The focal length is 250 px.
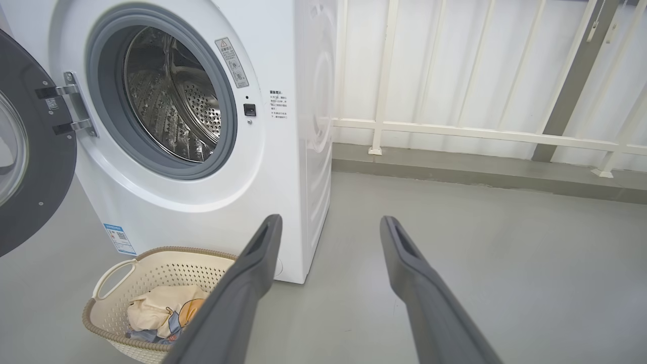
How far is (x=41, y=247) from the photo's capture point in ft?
2.49

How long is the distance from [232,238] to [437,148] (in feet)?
3.75

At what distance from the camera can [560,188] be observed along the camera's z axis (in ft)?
3.52

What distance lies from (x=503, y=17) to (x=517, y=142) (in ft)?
1.90

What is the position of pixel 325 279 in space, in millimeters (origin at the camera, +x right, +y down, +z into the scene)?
(11, 262, 672)

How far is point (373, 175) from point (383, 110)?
312mm

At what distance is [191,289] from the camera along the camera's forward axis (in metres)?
0.56

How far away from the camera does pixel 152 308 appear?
0.49 metres

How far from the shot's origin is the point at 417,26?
3.396ft

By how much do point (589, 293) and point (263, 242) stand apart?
93.8cm

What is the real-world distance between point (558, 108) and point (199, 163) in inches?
55.48

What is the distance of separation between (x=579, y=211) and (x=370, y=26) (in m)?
1.13

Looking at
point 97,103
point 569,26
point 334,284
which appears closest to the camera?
point 97,103

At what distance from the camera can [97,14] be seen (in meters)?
0.40

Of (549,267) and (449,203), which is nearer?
(549,267)

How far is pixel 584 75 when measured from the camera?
97.1cm

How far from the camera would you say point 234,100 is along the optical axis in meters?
0.45

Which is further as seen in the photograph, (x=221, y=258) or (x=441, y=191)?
(x=441, y=191)

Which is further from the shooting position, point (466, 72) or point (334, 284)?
point (466, 72)

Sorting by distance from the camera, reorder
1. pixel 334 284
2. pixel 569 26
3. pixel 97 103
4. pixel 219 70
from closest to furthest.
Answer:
pixel 219 70 → pixel 97 103 → pixel 334 284 → pixel 569 26

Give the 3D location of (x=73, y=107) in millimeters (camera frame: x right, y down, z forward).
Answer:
(-496, -147, 488)

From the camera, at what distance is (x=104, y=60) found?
18.12 inches

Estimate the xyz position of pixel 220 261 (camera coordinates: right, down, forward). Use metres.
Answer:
(-0.228, 0.183, 0.574)
